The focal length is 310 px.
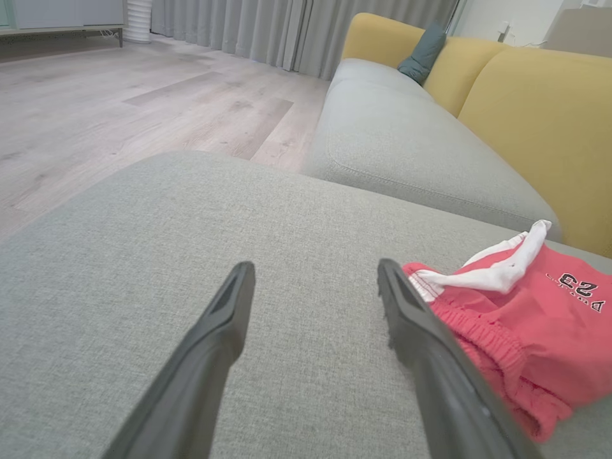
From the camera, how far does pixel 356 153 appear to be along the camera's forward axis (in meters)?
0.640

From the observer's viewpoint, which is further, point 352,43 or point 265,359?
point 352,43

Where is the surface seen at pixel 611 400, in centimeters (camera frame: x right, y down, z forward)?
(23.0, 12.9, 21.1)

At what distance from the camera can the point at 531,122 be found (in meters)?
0.910

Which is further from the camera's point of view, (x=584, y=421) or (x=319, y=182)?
(x=319, y=182)

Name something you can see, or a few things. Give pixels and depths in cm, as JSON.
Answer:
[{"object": "yellow sofa", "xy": [595, 146], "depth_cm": 65.7}]

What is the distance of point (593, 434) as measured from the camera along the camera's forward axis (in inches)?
7.43

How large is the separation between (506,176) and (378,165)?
1.114 feet

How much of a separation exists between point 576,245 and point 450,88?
1.291m

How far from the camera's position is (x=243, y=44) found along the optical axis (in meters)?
3.381

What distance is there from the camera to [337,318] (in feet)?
0.748

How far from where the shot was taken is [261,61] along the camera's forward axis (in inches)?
135.36

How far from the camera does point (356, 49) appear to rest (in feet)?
8.370

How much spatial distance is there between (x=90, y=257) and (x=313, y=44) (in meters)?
3.656

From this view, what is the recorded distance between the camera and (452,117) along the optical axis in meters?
1.206

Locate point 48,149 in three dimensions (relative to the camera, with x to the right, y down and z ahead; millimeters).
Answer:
(-859, -268, 1044)

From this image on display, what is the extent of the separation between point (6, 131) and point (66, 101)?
1.261 feet

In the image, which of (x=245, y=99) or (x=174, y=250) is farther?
(x=245, y=99)
